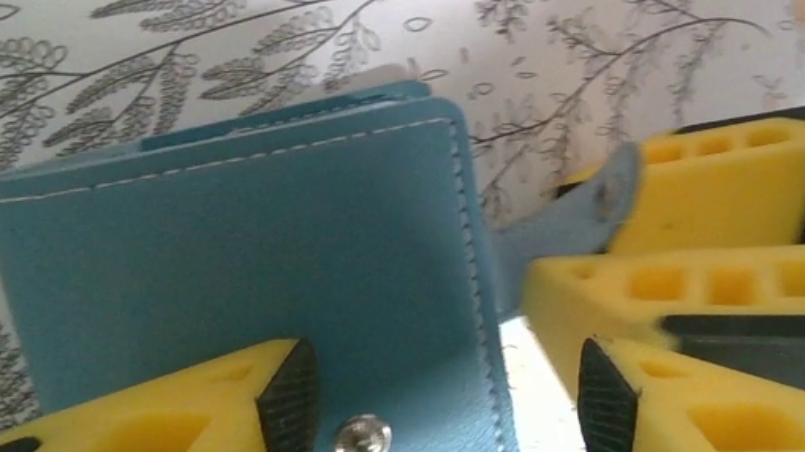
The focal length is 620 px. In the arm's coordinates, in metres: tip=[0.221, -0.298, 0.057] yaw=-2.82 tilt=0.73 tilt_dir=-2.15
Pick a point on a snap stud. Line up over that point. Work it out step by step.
Snap stud: pixel (364, 441)
Where the gripper would land: (410, 346)
Gap right in the picture ~ -0.006 m
Gap up in the picture ~ -0.016 m
Picture right, in the arm's axes = (cos(yaw), sin(yaw)) = (cos(-2.82), sin(-2.82)) = (-0.949, -0.316)
Picture up, in the arm's axes = (-sin(yaw), cos(yaw)) = (0.316, -0.949)
Move = gap right * picture right + gap up * picture up = -0.006 * (-0.949, -0.316) + (-0.016) * (0.316, -0.949) = (0.001, 0.017) m
Target = tip + move = (0.221, -0.298) + (0.001, 0.017) = (0.222, -0.281) m
Length of the move = sqrt(0.001**2 + 0.017**2) = 0.017 m
Lined up already (within 0.02 m)? 0.017 < 0.02, so yes
